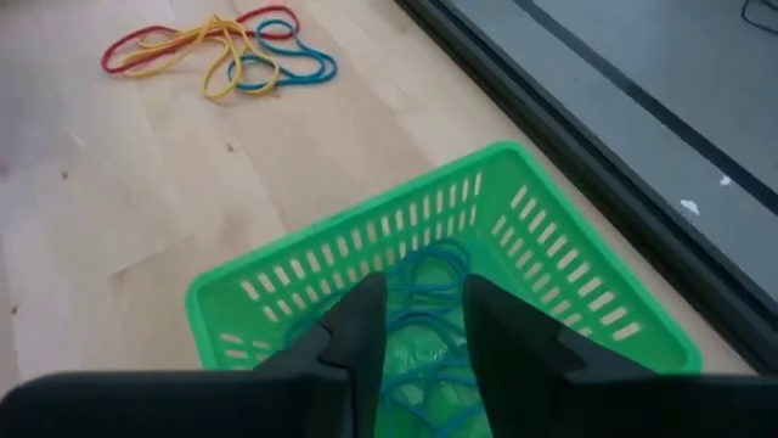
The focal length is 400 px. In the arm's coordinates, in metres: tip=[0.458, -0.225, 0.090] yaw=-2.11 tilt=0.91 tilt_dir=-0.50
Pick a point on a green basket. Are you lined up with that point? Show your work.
Green basket: pixel (488, 201)
Going straight down, the gripper lands at: (422, 360)
Error right in the image: about 0.034 m
Error up in the image: about 0.070 m
Image right, in the arm's axes = (cos(yaw), sin(yaw)) = (cos(-2.11), sin(-2.11)) = (-0.513, -0.858)
Image up, in the arm's axes = (-sin(yaw), cos(yaw)) = (0.858, -0.513)
Move = error right * image right + error up * image up = 0.034 * (-0.513, -0.858) + 0.070 * (0.858, -0.513) = (0.043, -0.065) m
Target = tip + move = (0.458, -0.225) + (0.043, -0.065) = (0.501, -0.290) m
Distance to move = sqrt(0.043^2 + (-0.065)^2) = 0.078 m
Lined up (within 0.02 m)? 0.078 >= 0.02, so no
